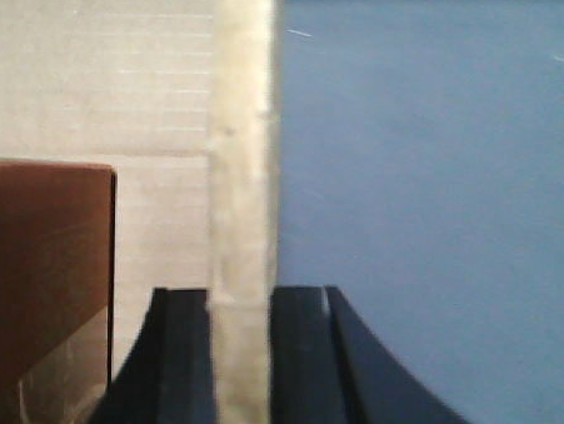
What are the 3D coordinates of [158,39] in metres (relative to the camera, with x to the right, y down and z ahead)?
(-0.054, -0.076, 0.264)

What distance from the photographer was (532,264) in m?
0.545

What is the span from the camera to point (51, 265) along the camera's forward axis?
183mm

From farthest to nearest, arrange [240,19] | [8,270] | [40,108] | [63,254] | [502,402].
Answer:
[502,402] > [40,108] > [63,254] > [8,270] > [240,19]

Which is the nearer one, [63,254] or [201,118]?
[63,254]

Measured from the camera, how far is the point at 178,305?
10.3 centimetres

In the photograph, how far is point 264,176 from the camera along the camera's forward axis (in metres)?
0.081

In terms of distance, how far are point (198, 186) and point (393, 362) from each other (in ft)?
0.668

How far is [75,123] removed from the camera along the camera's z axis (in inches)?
10.87

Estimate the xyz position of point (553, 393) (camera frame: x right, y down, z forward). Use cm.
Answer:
(20.1, 13.4, 49.3)

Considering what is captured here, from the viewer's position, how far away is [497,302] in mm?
527

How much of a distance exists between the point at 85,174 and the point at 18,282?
78 mm

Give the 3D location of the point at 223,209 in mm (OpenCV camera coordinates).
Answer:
(-8, 0, 80)

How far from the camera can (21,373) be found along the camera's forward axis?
167 millimetres

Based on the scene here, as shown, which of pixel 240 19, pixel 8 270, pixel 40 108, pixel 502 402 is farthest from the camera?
pixel 502 402

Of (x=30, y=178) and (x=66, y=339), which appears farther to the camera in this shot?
(x=66, y=339)

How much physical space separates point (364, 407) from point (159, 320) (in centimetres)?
3.7

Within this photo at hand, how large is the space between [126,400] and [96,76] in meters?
0.219

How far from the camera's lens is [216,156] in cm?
8.0

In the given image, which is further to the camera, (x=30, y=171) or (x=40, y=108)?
(x=40, y=108)

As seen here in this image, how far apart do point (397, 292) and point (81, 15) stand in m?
0.355

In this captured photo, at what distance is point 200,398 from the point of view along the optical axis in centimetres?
8.4

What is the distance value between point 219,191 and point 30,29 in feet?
0.755
